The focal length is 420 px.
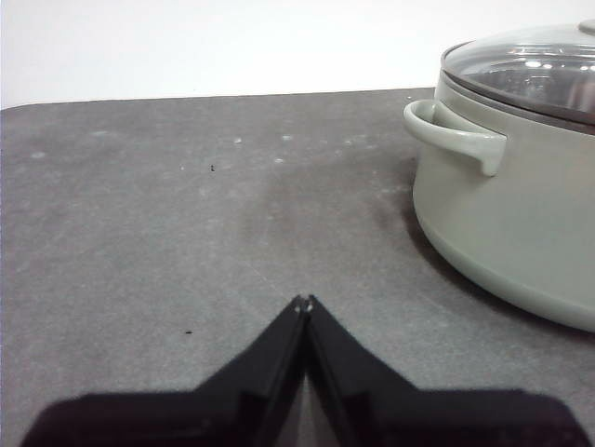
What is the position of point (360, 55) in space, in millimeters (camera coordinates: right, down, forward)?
(98, -295, 742)

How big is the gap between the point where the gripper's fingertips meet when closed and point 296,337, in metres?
0.03

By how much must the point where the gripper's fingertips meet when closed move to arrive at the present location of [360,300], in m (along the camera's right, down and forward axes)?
(0.041, 0.028, 0.173)

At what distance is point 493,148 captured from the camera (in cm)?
24.0

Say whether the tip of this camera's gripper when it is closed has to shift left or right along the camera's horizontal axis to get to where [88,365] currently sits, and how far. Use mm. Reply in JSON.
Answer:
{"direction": "left", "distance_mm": 132}

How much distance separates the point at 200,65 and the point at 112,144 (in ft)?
0.81

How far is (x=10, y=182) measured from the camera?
0.46m

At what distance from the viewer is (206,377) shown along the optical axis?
0.25 metres

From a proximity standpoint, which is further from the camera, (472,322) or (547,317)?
(472,322)

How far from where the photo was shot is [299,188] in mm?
448

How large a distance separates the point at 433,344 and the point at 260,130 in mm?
411

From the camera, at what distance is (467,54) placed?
0.34 meters

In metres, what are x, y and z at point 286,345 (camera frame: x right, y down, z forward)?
(-0.004, 0.028, 0.096)

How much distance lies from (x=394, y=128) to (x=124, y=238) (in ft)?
1.27

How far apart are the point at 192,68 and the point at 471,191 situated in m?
0.59

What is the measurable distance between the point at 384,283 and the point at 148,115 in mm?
494

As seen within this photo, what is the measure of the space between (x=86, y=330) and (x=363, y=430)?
0.898 ft

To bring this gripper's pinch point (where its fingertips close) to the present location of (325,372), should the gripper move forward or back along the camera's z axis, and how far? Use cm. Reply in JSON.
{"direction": "back", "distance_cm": 4.5}

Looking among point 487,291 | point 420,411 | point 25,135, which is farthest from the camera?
point 25,135

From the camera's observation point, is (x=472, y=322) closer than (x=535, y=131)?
No

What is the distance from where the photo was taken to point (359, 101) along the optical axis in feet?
2.30

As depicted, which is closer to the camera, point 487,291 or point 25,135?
point 487,291

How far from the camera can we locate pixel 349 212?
406mm

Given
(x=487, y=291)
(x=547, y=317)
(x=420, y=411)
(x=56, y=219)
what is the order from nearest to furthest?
(x=420, y=411), (x=547, y=317), (x=487, y=291), (x=56, y=219)

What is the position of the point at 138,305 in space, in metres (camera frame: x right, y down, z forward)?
(-0.118, 0.058, 0.302)

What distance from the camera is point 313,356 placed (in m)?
0.10

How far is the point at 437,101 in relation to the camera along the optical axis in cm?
29.1
